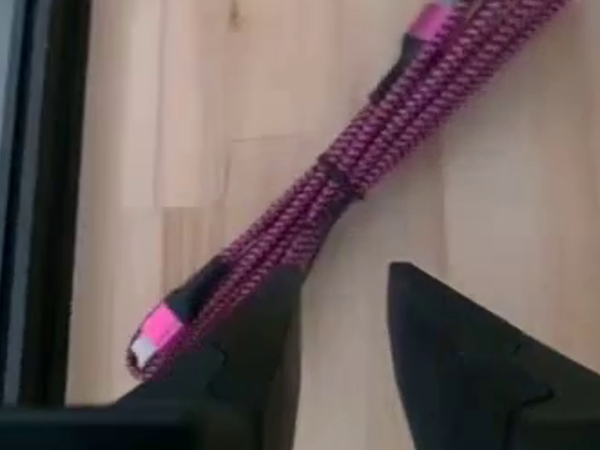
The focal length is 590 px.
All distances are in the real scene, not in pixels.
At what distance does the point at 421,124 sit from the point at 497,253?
0.120 ft

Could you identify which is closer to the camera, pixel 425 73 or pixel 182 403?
pixel 182 403

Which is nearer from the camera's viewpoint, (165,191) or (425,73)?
(425,73)

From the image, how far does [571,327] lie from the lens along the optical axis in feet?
0.445

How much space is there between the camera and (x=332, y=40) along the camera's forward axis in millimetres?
167

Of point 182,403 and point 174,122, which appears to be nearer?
point 182,403

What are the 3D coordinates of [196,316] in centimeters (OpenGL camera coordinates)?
(-2.7, -2.4, -15.4)

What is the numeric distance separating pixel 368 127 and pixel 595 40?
0.058 m

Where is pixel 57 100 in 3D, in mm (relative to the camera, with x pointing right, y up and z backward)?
(-86, 44, -204)

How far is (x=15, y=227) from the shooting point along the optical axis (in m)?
0.198

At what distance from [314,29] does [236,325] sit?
11.6 cm

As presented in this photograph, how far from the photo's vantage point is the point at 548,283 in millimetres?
139

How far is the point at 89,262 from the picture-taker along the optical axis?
0.197 meters

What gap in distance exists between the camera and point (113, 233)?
19.4 centimetres

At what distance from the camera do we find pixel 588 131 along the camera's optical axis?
0.451 ft

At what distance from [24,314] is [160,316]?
0.212 feet

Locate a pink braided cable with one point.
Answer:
(399,113)

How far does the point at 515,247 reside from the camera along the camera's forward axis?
5.60 inches
